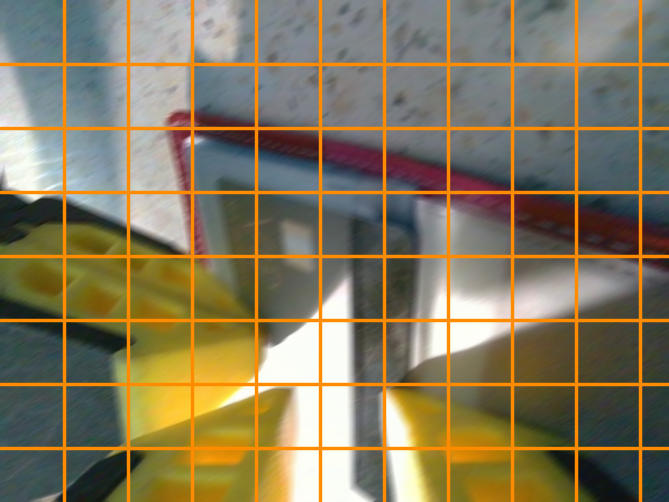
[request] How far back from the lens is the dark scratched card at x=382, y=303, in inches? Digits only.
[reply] 3.2
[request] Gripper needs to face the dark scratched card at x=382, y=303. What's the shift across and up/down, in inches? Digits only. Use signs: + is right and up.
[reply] (+0.3, +1.1)
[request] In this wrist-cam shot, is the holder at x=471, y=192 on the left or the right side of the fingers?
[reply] right
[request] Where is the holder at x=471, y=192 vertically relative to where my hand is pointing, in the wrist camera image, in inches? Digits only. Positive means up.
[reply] +2.1
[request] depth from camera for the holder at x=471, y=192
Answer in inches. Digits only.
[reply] 2.5
